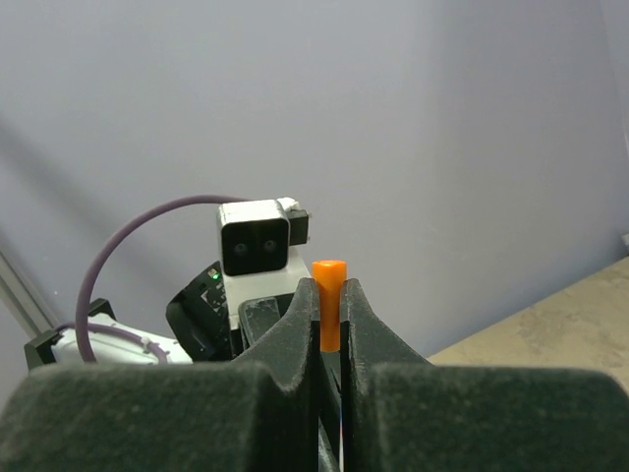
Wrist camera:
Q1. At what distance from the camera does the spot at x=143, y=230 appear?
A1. Its depth is about 683 mm.

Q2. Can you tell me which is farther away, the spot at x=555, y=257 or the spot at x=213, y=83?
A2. Looks like the spot at x=555, y=257.

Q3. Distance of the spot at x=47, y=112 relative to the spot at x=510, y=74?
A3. Roughly 722 mm in a straight line.

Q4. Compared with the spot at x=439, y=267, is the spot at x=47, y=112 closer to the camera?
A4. yes

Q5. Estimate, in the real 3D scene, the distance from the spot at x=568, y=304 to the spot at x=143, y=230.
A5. roughly 718 mm

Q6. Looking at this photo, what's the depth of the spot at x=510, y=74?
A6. Around 696 mm.

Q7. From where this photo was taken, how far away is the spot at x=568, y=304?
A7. The spot at x=568, y=304 sits about 705 mm away.

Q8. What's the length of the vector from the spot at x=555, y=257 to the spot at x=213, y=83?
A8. About 683 mm apart.

